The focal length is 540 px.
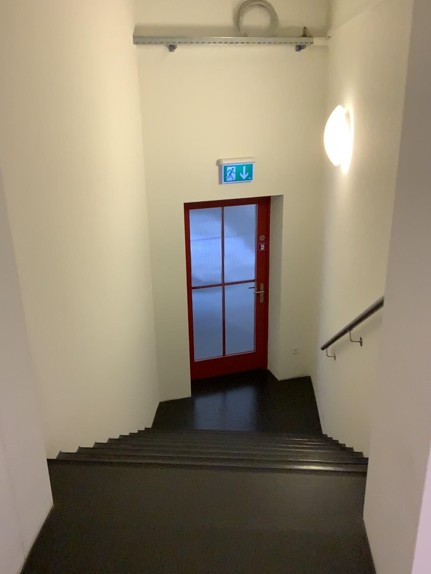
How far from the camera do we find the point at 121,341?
388 centimetres

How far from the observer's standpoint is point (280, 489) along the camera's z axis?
223cm

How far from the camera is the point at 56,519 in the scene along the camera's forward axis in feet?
6.83

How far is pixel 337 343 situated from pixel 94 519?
2.41 m

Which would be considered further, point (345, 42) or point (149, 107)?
point (149, 107)

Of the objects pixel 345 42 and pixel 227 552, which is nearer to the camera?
pixel 227 552

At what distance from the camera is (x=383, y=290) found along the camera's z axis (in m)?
2.13

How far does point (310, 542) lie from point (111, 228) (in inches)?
94.3

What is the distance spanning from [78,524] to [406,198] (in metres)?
1.67

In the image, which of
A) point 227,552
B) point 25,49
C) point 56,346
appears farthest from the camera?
point 56,346

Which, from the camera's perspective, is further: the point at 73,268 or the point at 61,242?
the point at 73,268

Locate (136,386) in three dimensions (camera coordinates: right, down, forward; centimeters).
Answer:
(-64, 81, 437)

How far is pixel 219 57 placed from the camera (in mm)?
4735

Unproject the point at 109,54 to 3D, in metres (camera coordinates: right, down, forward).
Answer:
(-0.71, -1.56, 3.58)

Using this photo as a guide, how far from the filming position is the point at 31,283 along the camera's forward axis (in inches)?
93.3

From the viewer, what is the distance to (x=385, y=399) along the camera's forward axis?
165 cm

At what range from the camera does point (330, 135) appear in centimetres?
402

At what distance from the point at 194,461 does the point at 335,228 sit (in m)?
2.46

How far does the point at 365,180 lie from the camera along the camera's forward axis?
3147mm

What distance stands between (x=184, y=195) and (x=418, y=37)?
3.75 m

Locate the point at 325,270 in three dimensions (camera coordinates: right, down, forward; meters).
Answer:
(0.97, -0.14, 4.76)

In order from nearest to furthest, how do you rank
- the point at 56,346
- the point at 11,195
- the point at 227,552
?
the point at 227,552
the point at 11,195
the point at 56,346

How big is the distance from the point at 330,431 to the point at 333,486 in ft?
7.30
